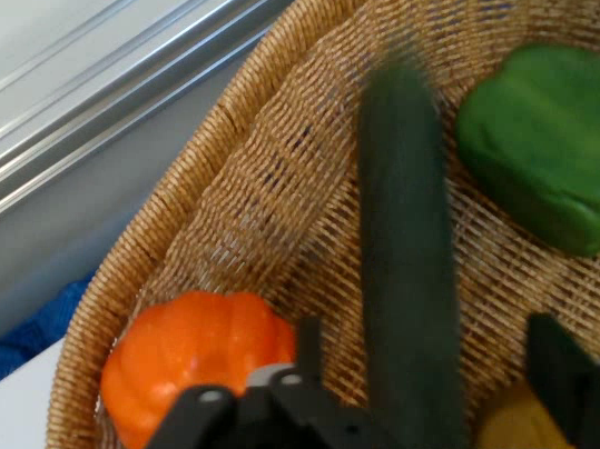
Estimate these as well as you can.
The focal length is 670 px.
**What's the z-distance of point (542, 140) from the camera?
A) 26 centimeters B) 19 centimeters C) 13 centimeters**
A

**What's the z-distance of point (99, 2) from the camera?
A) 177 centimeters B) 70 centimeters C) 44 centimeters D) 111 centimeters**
C

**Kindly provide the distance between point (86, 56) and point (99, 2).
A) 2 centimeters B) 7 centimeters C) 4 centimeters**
C

